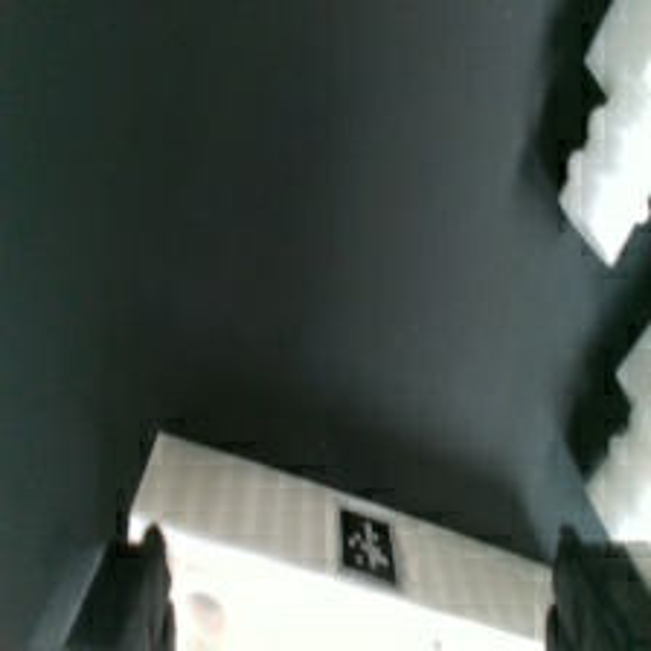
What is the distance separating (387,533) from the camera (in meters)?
0.178

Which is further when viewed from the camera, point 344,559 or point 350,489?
point 350,489

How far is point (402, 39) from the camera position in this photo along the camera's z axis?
0.499 ft

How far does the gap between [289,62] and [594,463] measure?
0.151 meters

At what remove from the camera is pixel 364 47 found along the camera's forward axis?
152 millimetres

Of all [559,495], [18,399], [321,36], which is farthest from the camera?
[559,495]

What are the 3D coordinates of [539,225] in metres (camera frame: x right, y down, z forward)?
(0.076, -0.019, 0.167)

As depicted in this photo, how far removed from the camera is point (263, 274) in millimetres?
166

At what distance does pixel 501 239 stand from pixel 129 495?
152 mm

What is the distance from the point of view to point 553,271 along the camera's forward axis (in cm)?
17.1

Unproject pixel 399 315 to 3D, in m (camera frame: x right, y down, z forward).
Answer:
(0.026, -0.001, 0.172)

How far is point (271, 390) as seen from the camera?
0.175 metres

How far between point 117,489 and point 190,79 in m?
0.094

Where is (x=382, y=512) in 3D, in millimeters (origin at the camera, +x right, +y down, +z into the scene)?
(21, 44, 184)

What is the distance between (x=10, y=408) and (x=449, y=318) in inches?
6.51

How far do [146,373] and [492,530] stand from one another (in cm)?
14.3

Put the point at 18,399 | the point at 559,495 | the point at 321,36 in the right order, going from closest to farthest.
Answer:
the point at 321,36 → the point at 18,399 → the point at 559,495

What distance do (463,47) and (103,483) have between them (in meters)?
0.161

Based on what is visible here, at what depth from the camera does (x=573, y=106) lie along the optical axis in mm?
159

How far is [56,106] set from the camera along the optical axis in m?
0.151

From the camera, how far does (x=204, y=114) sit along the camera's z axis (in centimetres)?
15.4

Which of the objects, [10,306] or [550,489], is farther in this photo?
[550,489]
